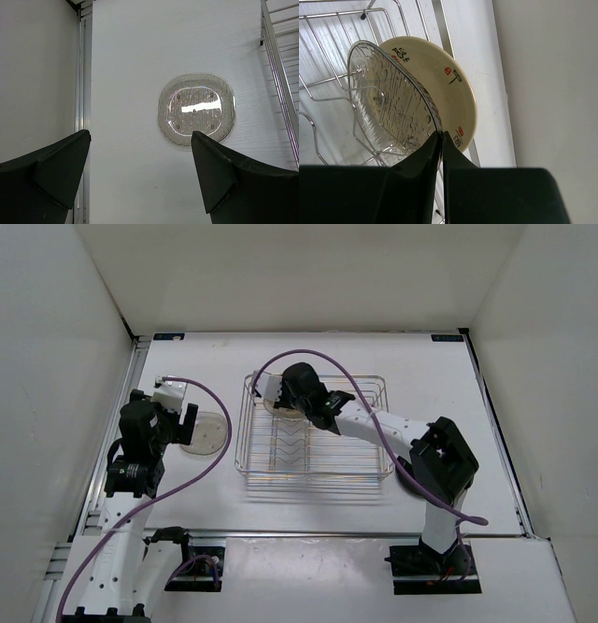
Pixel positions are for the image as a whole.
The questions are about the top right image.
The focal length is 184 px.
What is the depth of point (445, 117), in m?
0.205
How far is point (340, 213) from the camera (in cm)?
2.8
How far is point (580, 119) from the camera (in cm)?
41.3
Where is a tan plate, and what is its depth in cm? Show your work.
Pixel: (439, 79)
Endpoints: (405, 36), (475, 129)
Size in pixels = sqrt((475 - 405)^2 + (129 - 36)^2) = 116 px
Physical size: about 11.4 cm
Depth = focal length * physical size / size in pixels = 184 * 11.4 / 116 = 18.1 cm
